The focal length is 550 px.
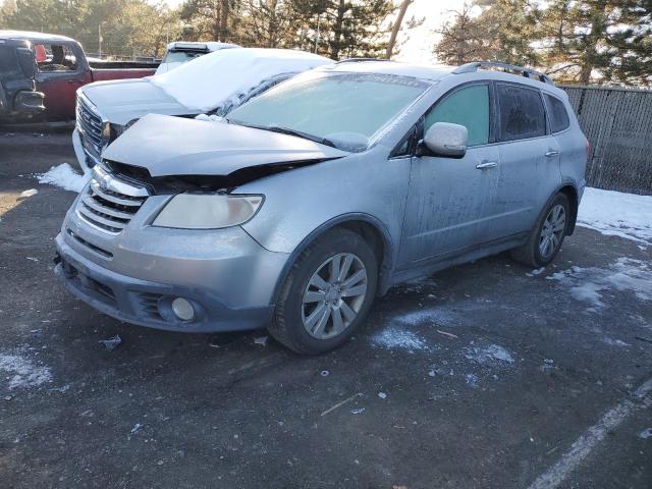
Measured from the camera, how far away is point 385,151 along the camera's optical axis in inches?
133

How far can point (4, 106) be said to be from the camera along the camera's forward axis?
846 cm

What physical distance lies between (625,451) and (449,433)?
88 centimetres

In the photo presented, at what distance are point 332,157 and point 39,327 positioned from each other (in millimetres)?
2069

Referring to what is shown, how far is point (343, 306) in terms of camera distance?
10.9ft

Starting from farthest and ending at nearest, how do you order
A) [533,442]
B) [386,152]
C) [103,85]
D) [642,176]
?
[642,176]
[103,85]
[386,152]
[533,442]

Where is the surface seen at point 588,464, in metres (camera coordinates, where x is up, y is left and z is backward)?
(-1.04, -1.25, -2.60)

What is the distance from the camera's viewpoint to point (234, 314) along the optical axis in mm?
2857

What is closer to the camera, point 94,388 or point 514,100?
point 94,388

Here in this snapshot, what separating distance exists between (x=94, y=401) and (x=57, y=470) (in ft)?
1.56

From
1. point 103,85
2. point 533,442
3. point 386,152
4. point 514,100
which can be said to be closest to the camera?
point 533,442

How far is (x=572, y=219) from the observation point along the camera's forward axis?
220 inches

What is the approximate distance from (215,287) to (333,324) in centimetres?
87

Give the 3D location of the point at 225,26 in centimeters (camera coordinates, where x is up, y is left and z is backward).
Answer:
(1323, 610, -3322)

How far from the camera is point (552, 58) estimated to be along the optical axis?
15.3 m

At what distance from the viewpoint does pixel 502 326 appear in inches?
158

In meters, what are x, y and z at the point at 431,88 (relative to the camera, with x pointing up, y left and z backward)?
(1.08, -0.72, -3.76)

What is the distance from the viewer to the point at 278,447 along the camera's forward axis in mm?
2498

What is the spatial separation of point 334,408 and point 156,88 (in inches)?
225

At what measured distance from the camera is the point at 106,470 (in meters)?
2.27

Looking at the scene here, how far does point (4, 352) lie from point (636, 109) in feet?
35.4

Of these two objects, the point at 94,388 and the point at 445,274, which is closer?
the point at 94,388
